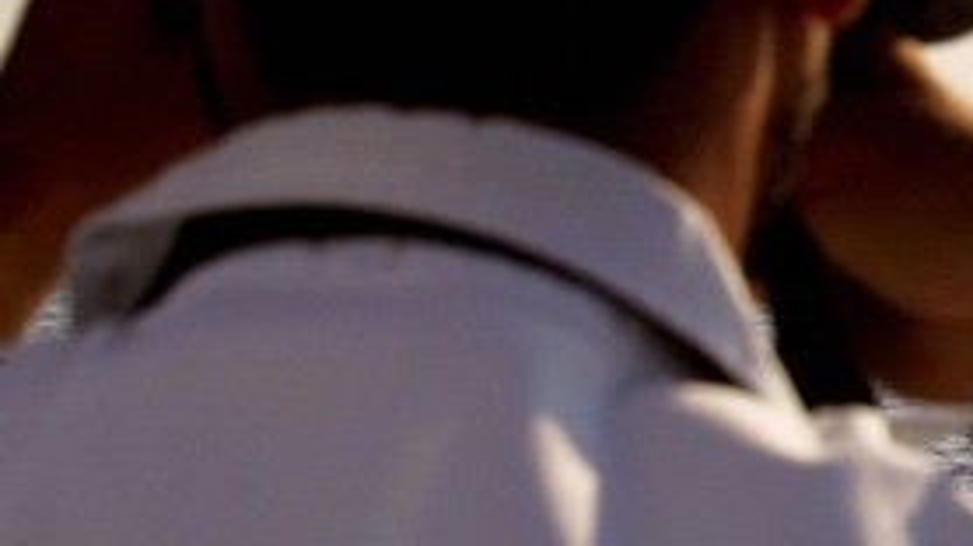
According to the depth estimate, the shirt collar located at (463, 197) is 98 cm from the camera.
